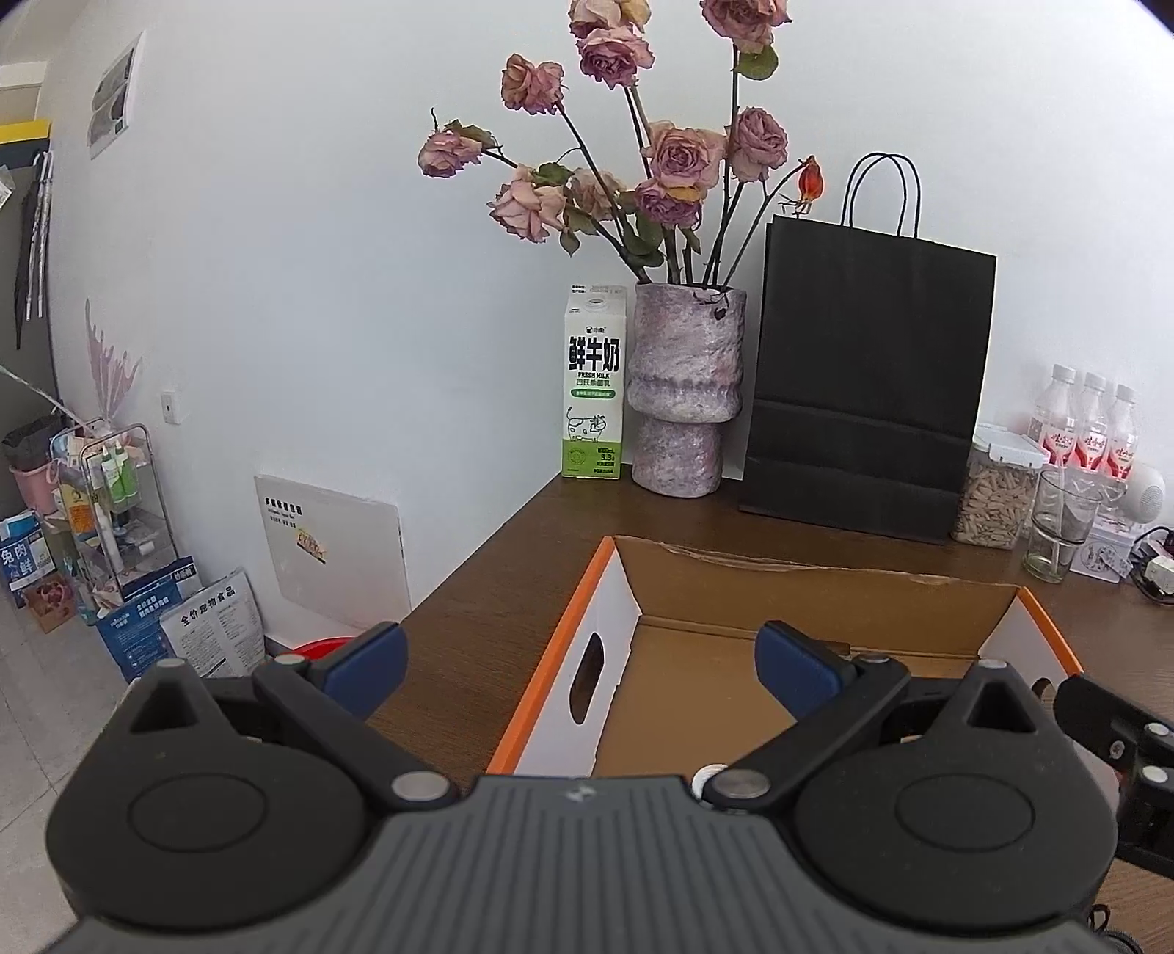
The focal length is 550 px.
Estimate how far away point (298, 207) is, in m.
0.812
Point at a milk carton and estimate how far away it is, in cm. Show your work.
Position in the image: (596, 310)
Opposite edges: (589, 476), (597, 285)
Apparent size = √((597 - 589)² + (476 - 285)²) = 191 px
True size ≈ 23.8 cm
Distance from the camera = focal length × true size / apparent size = 550 × 23.8 / 191 = 68.5 cm
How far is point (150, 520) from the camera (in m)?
1.362
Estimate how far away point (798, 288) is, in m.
0.525
